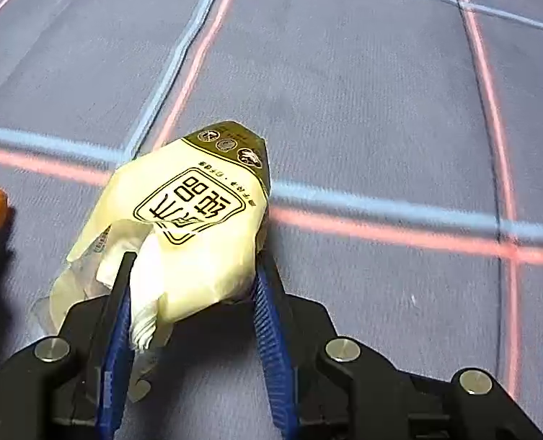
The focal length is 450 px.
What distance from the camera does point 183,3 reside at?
0.759 ft

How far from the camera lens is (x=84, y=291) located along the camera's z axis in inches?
4.23

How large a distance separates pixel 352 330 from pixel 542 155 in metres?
0.127

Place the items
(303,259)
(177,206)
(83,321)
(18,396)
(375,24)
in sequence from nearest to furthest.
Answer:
(18,396)
(83,321)
(177,206)
(303,259)
(375,24)

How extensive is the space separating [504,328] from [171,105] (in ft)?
0.542

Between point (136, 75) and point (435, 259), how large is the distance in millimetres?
157

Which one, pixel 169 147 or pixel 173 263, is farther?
pixel 169 147

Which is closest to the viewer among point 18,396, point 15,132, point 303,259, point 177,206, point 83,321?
point 18,396

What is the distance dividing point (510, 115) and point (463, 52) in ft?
0.157

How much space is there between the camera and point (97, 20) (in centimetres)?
22.3

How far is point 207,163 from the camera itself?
12.2 cm

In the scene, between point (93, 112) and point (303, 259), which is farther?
point (93, 112)

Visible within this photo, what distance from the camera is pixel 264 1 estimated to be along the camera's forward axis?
233 millimetres

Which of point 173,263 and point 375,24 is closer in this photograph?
point 173,263

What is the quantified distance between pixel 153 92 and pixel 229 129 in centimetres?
7.9

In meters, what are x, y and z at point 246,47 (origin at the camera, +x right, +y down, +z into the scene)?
(-0.011, -0.086, 0.211)

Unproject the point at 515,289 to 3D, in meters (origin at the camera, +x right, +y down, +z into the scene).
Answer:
(0.093, 0.029, 0.149)

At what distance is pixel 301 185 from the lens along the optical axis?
0.557 ft

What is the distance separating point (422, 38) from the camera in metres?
0.221

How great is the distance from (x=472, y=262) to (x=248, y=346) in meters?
0.087

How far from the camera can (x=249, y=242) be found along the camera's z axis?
108 millimetres

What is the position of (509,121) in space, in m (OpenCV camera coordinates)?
(0.118, -0.043, 0.192)

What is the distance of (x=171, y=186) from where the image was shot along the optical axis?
0.116m
